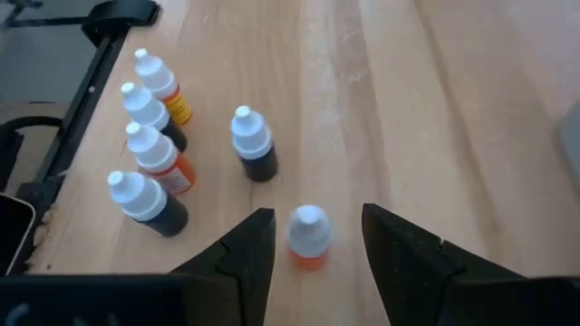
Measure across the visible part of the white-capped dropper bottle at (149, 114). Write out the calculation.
True size: about 4.8 cm
Opposite edges: (121, 87), (185, 147)
Apparent size = sqrt((185 - 121)^2 + (147 - 87)^2) = 88 px
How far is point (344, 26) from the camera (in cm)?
21.6
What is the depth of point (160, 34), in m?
0.230
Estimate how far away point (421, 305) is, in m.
0.068
